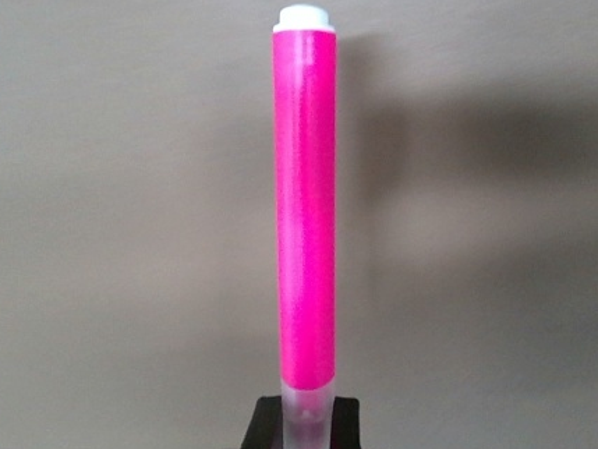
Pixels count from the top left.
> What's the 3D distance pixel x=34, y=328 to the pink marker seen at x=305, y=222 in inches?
6.1in
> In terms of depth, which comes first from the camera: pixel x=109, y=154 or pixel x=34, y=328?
pixel x=109, y=154
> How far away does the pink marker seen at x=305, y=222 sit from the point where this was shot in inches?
5.1in
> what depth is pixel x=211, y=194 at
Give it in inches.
7.4in
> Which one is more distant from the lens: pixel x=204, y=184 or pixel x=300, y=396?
pixel x=204, y=184
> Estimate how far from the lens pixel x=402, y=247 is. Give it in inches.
7.1in
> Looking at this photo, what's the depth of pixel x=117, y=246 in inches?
8.1in
